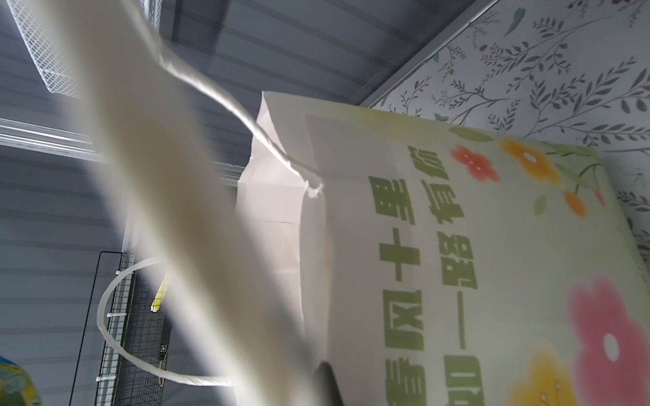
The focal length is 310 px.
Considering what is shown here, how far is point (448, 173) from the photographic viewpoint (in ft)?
0.52

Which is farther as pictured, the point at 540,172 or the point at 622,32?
the point at 622,32

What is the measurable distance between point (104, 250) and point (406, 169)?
2.653ft

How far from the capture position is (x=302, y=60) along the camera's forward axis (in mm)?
512

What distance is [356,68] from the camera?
0.53 m

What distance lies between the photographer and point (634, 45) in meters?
0.25

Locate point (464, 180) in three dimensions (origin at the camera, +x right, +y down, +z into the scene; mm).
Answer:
(70, -11, 159)

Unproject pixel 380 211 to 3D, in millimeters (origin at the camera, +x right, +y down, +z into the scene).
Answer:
(23, 3, 129)

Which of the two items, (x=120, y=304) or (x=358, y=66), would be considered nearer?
(x=358, y=66)

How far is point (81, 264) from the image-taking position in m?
0.68

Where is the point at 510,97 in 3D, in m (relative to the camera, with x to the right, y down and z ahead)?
(0.197, -0.106, 0.337)

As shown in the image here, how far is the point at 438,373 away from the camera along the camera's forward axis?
0.11 m

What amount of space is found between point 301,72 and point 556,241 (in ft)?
1.54

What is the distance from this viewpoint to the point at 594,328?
0.15 m

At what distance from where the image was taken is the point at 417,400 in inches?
4.22

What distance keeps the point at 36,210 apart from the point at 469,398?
894 mm

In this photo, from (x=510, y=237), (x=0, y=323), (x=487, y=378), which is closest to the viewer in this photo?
(x=487, y=378)

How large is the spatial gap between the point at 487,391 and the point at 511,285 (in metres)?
0.04

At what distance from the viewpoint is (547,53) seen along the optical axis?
310 mm

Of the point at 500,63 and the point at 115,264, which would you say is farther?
the point at 115,264

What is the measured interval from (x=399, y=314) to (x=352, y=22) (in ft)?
1.42

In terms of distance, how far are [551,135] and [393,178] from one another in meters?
0.24

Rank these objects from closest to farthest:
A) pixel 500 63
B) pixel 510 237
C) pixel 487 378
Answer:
pixel 487 378, pixel 510 237, pixel 500 63
